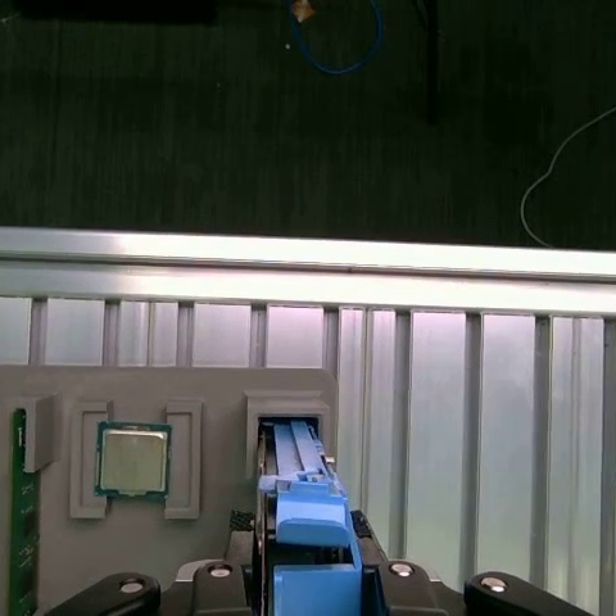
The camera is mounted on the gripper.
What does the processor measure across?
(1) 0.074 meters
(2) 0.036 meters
(2) 0.036 meters

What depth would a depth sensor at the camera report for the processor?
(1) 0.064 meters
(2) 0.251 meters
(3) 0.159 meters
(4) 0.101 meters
(2) 0.251 meters

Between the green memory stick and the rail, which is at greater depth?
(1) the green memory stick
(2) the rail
(1) the green memory stick

